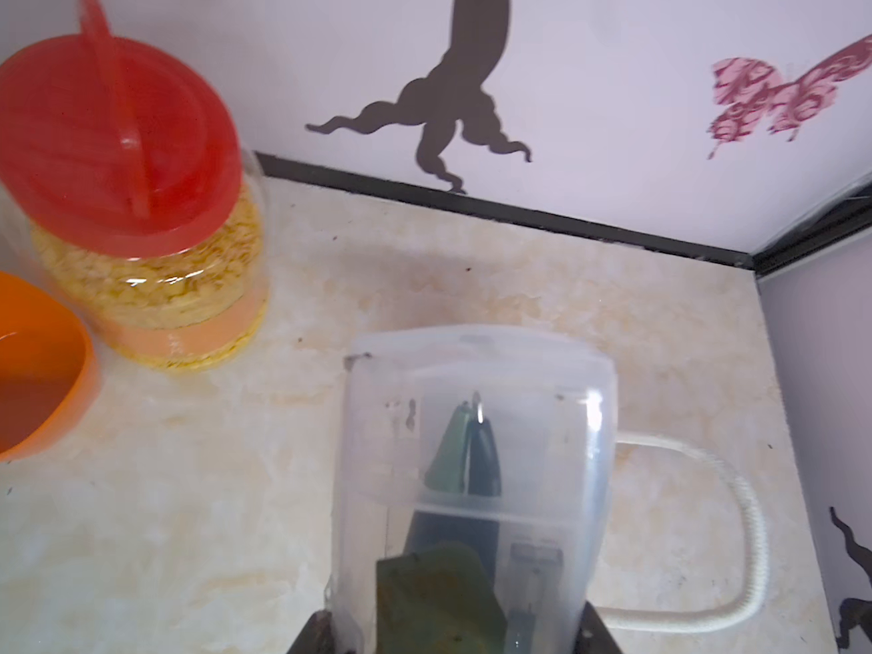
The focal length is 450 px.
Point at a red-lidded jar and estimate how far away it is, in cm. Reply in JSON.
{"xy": [131, 182], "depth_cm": 19.5}
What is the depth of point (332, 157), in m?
0.486
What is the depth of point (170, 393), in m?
0.377
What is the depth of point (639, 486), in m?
0.538
